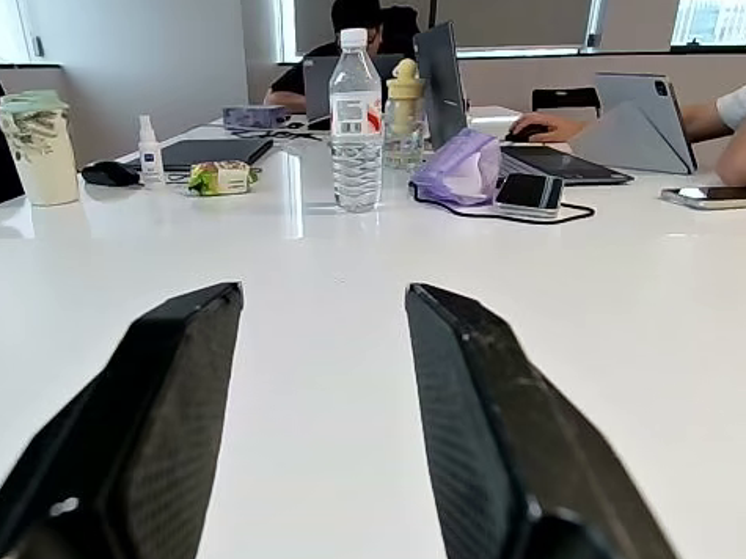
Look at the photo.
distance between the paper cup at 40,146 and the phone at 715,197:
87cm.
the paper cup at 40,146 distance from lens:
62cm.
